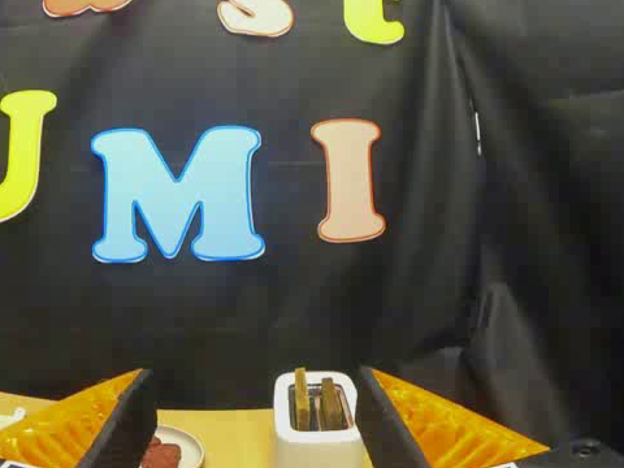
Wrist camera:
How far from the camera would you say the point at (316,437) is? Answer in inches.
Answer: 18.4 inches
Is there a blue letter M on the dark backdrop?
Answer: Yes, there is.
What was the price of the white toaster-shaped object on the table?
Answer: The photo cannot show its price.
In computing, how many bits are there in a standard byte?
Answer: Eight bits.
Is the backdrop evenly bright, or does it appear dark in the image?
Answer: It appears dark.
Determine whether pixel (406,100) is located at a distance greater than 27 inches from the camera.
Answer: yes
